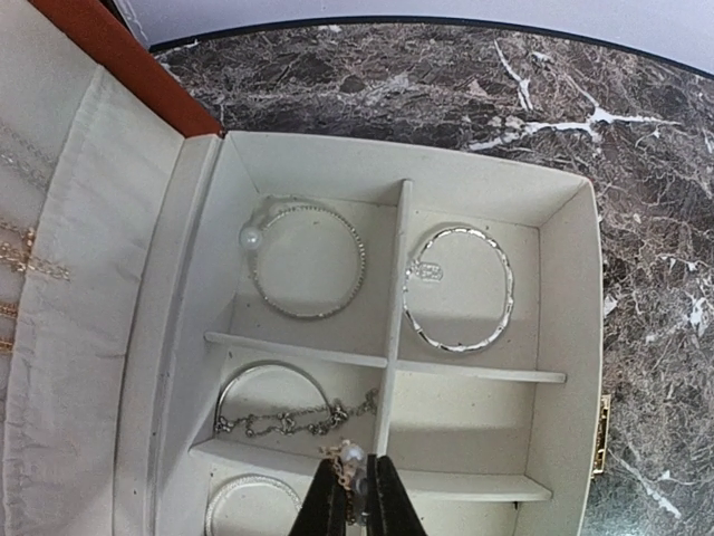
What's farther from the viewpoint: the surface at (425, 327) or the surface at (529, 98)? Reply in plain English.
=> The surface at (529, 98), it's more distant.
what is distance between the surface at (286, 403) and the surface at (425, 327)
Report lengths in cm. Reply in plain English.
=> Roughly 7.8 centimetres in a straight line.
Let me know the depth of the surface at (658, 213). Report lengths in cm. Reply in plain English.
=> It's roughly 20.8 centimetres from the lens.
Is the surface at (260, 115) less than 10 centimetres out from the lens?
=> no
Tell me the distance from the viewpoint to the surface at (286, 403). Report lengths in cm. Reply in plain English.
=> Roughly 17.8 centimetres from the viewpoint.
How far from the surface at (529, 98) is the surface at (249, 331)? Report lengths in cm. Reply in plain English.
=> Best guess: 23.8 centimetres.
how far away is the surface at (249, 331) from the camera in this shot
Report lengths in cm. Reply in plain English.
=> Maybe 18.9 centimetres.
